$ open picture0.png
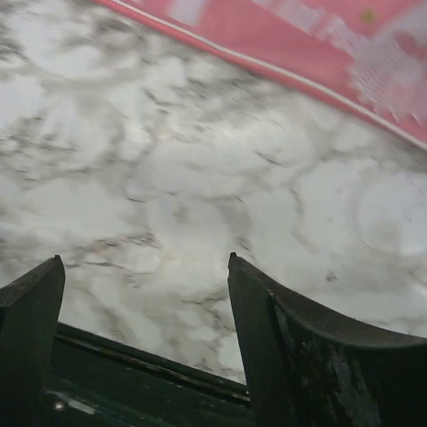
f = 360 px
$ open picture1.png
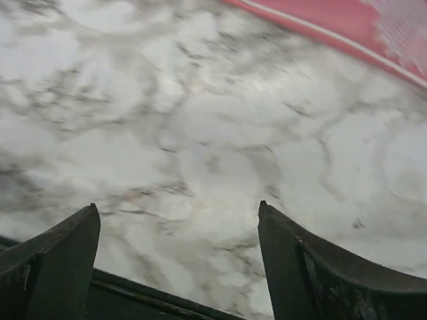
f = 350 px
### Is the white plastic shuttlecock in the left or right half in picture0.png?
Right

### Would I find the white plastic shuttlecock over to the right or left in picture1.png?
Right

